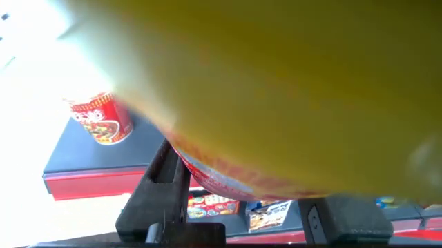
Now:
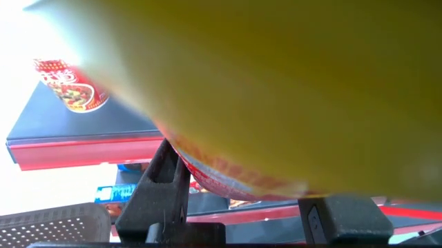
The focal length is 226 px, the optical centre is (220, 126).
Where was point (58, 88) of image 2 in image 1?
[88, 125]
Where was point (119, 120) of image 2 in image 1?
[142, 152]
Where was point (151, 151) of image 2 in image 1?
hidden
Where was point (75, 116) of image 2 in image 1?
[103, 148]
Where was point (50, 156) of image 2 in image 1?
[80, 187]
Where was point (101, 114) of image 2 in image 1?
[125, 145]
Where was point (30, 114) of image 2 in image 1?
[63, 147]
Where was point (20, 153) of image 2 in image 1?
[54, 185]
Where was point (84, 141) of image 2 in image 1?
[110, 173]
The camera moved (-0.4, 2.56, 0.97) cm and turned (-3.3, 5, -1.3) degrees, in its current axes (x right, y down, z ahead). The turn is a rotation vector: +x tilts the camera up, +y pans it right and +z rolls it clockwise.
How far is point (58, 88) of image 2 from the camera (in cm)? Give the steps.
Match in image 1: (88, 125)
Lens distortion: small
With the camera's turn undone = (88, 125) rotated by (3.3, -5, 1.3) degrees = (60, 108)
Parallax in y = 108 - 88 = 20 px
Pixels from centre = 108 - 126 = -18 px
Depth = (focal length × move down - pixels from centre × move ahead) / parallax = (226 × 2.56 - (-18) × 0.97) / 20 = (578.56 - (-17.46)) / 20 = 596.02 / 20 = 29.8 cm
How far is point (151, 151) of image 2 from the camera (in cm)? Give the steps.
Match in image 1: hidden, so can't triangulate
Estimated depth ≈ 33.0 cm
